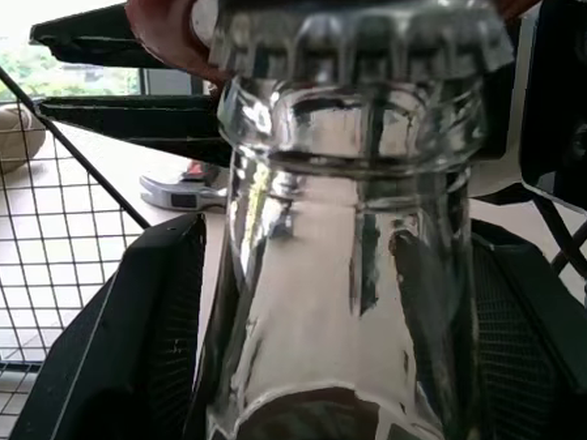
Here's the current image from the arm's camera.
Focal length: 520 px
Point (152, 268) lies at roughly 3 in from the camera.
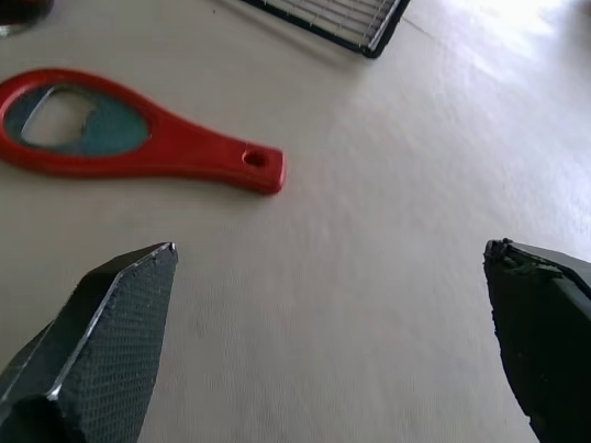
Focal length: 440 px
Point (502, 328) lies at roughly 4 in from the camera.
